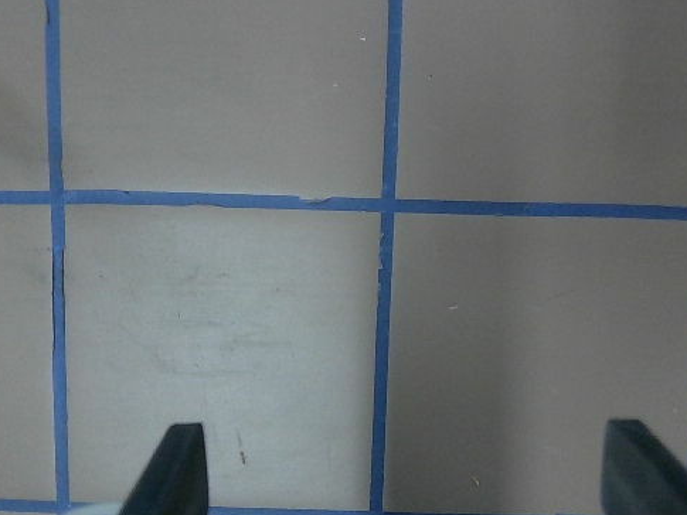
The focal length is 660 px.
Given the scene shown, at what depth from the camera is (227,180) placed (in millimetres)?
476

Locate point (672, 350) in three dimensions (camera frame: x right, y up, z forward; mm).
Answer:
(242, -68, 477)

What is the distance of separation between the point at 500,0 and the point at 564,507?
372 mm

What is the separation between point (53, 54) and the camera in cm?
47.4

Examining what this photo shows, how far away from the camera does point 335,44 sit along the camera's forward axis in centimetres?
47.1

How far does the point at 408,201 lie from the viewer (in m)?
0.475

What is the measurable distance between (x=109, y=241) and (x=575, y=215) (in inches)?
13.33

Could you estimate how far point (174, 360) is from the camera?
0.482 metres

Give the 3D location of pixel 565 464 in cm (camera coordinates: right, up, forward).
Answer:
(16.5, -15.4, 47.9)

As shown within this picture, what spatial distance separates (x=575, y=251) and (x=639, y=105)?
0.373 feet

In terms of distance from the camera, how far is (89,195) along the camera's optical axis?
1.568 feet

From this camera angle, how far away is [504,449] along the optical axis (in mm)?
480

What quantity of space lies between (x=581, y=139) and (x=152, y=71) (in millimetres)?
311

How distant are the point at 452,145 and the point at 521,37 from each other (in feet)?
0.295

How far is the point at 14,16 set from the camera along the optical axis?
0.473 meters

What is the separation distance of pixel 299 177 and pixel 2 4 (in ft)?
0.800

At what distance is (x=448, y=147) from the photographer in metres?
0.473

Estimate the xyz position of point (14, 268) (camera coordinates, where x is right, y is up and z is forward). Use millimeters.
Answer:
(-240, -8, 480)
